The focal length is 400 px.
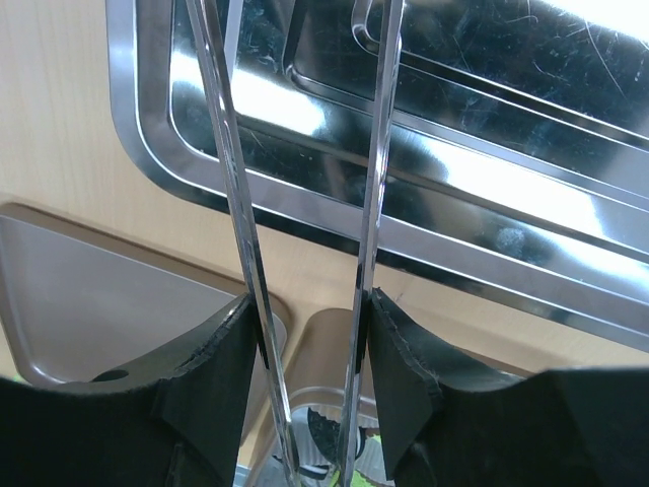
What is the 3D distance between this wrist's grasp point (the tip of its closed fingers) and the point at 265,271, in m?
0.076

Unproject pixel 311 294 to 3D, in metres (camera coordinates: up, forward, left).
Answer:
(-0.027, 0.225, 0.008)

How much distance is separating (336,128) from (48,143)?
5.55 inches

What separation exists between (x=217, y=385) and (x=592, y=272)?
180 millimetres

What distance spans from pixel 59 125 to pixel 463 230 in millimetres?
195

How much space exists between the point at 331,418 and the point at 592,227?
6.95 inches

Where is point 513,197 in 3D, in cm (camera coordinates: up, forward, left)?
(2.1, 17.3, -8.1)

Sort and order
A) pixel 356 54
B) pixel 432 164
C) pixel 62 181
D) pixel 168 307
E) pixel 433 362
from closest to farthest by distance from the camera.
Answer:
pixel 433 362, pixel 356 54, pixel 432 164, pixel 62 181, pixel 168 307

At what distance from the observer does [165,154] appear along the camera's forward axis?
179 millimetres

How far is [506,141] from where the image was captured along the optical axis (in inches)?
6.29

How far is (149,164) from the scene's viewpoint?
0.179m

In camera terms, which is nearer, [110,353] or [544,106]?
[544,106]

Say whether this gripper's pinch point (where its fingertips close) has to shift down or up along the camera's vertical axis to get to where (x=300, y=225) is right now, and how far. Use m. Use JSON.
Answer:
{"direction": "up", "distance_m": 0.029}

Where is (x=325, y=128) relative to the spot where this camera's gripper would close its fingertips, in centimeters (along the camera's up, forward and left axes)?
(6.9, 1.8, -0.5)

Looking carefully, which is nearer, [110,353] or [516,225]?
[516,225]

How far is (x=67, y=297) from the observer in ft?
0.841

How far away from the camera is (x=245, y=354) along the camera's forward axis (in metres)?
0.123

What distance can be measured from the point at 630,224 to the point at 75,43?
0.806 feet

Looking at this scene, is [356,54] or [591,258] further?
[591,258]

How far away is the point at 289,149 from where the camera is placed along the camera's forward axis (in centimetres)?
17.5

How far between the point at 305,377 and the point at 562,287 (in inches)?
5.20

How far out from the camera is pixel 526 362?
0.231 metres

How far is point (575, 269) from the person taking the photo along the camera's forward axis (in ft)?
0.618

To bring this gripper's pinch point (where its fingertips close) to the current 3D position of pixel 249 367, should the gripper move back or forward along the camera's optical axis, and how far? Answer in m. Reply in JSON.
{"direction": "back", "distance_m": 0.020}

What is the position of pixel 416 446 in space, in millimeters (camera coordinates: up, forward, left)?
(-35, 69, -16)

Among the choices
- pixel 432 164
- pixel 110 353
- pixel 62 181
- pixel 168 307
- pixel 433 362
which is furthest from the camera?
pixel 110 353

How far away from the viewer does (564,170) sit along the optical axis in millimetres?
163
